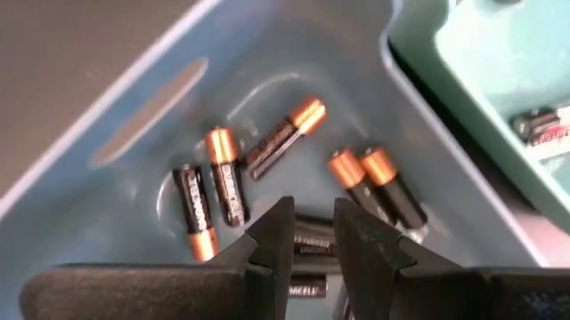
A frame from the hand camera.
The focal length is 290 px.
In the real world, the longest dimension of the black-and-copper battery at <220, 143> is about two inches.
The range from the camera to the copper-topped battery at <299, 124> is five inches.
The longest measurement of the copper-topped battery at <299, 124> is around two inches.
